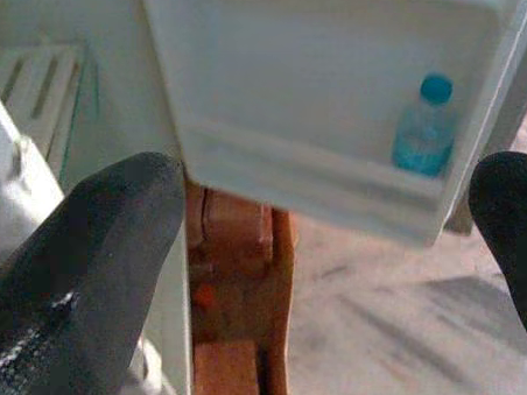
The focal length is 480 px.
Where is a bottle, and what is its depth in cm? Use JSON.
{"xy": [423, 142], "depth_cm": 46.7}
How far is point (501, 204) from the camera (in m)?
0.09
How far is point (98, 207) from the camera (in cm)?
7.3
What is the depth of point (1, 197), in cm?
17.4
